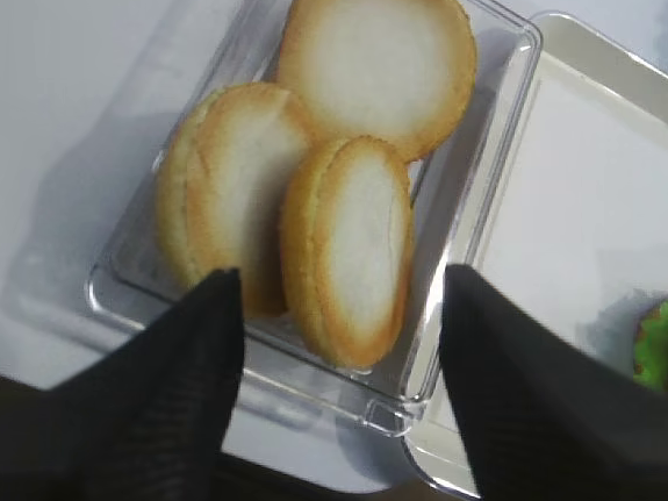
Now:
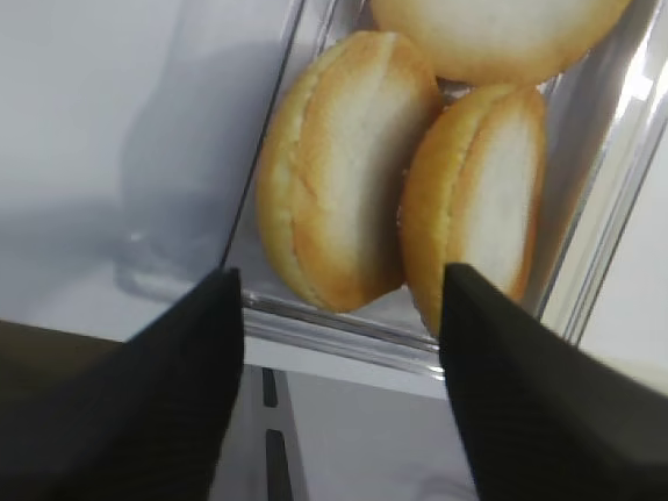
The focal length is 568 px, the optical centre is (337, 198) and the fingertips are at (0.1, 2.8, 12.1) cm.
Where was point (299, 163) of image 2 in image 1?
[199, 140]
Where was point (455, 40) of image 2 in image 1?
[339, 119]
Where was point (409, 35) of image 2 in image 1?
[301, 99]
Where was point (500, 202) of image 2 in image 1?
[366, 225]
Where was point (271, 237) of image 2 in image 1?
[165, 201]
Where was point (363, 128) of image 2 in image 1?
[256, 145]
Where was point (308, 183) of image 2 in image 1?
[204, 160]
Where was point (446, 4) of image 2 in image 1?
[332, 91]
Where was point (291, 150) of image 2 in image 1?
[194, 128]
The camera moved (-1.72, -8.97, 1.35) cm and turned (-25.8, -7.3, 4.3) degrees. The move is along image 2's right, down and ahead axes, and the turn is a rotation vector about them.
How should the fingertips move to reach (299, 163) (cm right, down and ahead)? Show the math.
Same point in image 1: (199, 140)
Lens distortion: small
With the camera's turn undone = (199, 140) rotated by (25.8, 7.3, -4.3) degrees = (244, -136)
Disparity in y = -136 - 163 = -299 px
Pixels from centre = -136 - 198 = -334 px
Depth = (focal length * move down - pixels from centre * move ahead) / disparity = (568 * (-8.97) - (-334) * 1.35) / (-299) = (-5094.96 - (-450.9)) / (-299) = -4644.06 / (-299) = 15.5 cm
Right of the camera = (x - centre x) * depth / focal length = (299 - 337) * 15.5 / 568 = -1.0 cm
Down from the camera = (y - centre y) * depth / focal length = (163 - 198) * 15.5 / 568 = -1.0 cm
Offset = (right, down, depth) - fingertips = (-1.0, -1.0, 15.5) - (0.1, 2.8, 12.1) = (-1.1, -3.8, 3.4) cm
Would the fingertips close on that exact spot? no
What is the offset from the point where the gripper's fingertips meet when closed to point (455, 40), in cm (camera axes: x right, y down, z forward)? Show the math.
Same point in image 1: (339, 119)
Lens distortion: small
With the camera's turn undone = (339, 119) rotated by (25.8, 7.3, -4.3) degrees = (402, -186)
Disparity in y = -186 - 40 = -226 px
Pixels from centre = -186 - 198 = -384 px
Depth = (focal length * move down - pixels from centre * move ahead) / disparity = (568 * (-8.97) - (-384) * 1.35) / (-226) = (-5094.96 - (-518.4)) / (-226) = -4576.56 / (-226) = 20.3 cm
Right of the camera = (x - centre x) * depth / focal length = (455 - 337) * 20.3 / 568 = 4.2 cm
Down from the camera = (y - centre y) * depth / focal length = (40 - 198) * 20.3 / 568 = -5.6 cm
Offset = (right, down, depth) - fingertips = (4.2, -5.6, 20.3) - (0.1, 2.8, 12.1) = (4.1, -8.4, 8.2) cm
Would the fingertips close on that exact spot? no
